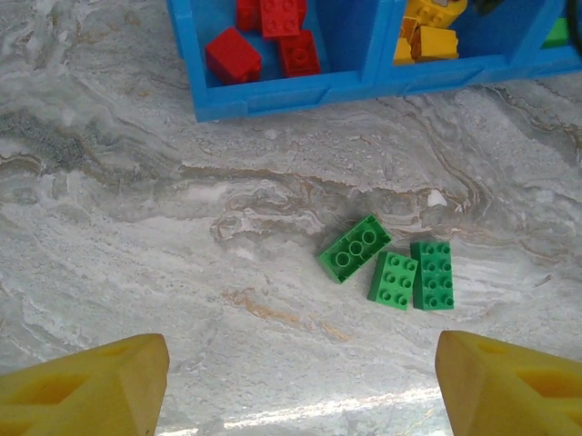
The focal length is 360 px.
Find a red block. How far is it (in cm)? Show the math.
Location: (233, 59)
Edges: (217, 76), (250, 45)
Apparent size = sqrt((250 - 217)^2 + (76 - 45)^2) = 45 px
Real size ≈ 4.0 cm
Distance = focal length * real size / apparent size = 360 * 4.0 / 45 = 32.0 cm
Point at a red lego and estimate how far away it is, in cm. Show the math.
Location: (279, 14)
Edges: (261, 19), (298, 17)
Apparent size = sqrt((298 - 261)^2 + (19 - 17)^2) = 37 px
Real size ≈ 3.2 cm
Distance = focal length * real size / apparent size = 360 * 3.2 / 37 = 31.1 cm
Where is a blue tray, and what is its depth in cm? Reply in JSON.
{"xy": [356, 32], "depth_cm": 29.1}
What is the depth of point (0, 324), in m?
0.279
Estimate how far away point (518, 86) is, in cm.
40.2
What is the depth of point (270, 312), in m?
0.319
